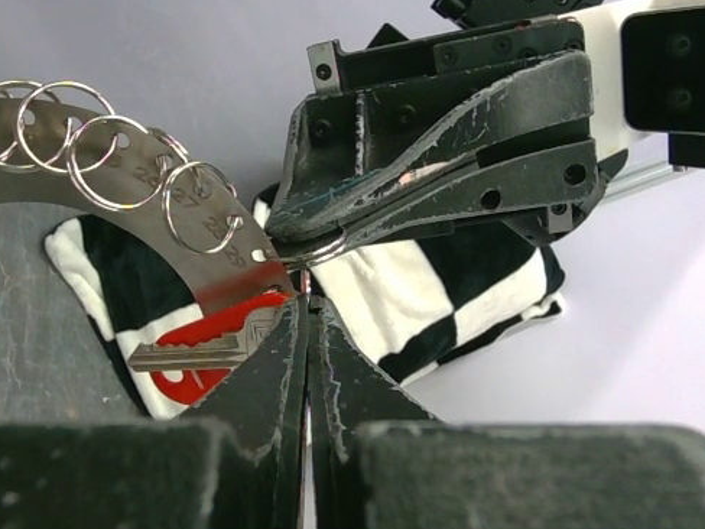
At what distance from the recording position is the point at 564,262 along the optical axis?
0.95 metres

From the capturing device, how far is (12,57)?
2.200ft

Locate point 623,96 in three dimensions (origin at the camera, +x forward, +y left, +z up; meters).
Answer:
(0.234, -0.100, 0.062)

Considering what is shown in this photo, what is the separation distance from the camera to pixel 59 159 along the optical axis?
14.8 centimetres

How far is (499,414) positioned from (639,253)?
308 millimetres

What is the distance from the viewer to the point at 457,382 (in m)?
0.92

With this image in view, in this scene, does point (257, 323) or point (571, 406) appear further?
point (571, 406)

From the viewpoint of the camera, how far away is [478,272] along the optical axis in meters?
0.80

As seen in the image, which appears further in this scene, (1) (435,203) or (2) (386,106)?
(2) (386,106)

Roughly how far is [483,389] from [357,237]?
0.77m

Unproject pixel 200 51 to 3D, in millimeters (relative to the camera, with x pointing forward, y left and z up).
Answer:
(713, 179, 250)

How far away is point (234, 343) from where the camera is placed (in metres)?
0.16

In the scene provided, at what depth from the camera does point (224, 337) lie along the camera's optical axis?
16.4 cm

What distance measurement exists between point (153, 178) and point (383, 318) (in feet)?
2.04

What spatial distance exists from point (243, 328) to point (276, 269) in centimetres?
1.8

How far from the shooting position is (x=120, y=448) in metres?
0.03

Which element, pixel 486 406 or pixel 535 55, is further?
pixel 486 406

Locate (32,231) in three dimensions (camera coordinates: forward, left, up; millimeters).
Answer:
(647, 343, 35)

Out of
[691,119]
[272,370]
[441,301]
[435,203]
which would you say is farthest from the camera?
[441,301]

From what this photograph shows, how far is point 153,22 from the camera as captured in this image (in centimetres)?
67.6

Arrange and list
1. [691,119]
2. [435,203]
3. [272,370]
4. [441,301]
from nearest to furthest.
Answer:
1. [272,370]
2. [435,203]
3. [691,119]
4. [441,301]

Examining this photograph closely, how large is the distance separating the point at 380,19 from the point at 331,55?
1.790 feet

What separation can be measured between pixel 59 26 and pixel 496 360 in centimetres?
71.0
